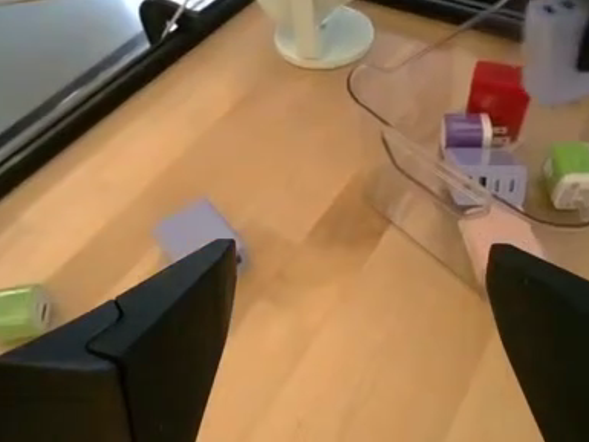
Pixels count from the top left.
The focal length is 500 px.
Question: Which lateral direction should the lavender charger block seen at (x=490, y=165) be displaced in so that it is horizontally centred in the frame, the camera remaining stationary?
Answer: left

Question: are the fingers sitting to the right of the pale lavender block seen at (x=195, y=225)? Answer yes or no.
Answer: Yes

